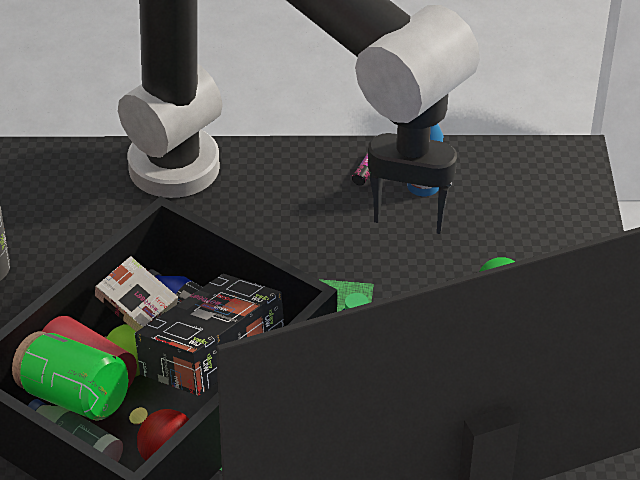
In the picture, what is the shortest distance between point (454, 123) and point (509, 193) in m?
1.16

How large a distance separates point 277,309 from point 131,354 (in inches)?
7.64

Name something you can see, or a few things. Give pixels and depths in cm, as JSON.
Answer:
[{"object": "box", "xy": [202, 327], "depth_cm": 215.0}]

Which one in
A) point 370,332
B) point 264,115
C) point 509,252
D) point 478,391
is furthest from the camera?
point 264,115

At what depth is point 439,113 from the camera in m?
2.12

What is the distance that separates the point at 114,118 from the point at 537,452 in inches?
75.96

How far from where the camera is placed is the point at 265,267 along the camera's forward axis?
230.4cm

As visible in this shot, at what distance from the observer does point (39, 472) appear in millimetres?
2164

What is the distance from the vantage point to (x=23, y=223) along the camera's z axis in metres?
2.52

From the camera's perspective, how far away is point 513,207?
2552 mm

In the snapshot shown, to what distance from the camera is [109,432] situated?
2233 mm

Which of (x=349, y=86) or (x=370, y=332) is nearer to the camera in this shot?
(x=370, y=332)

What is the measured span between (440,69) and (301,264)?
50.1 centimetres

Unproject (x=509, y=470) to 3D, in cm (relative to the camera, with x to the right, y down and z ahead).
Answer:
(21.2, 25.8, 194.5)

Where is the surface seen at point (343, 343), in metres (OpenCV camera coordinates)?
(0.023, 0.103, 1.732)

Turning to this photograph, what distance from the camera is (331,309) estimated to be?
7.443 feet

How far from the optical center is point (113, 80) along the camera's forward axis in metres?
3.82

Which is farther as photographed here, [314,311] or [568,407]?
[314,311]
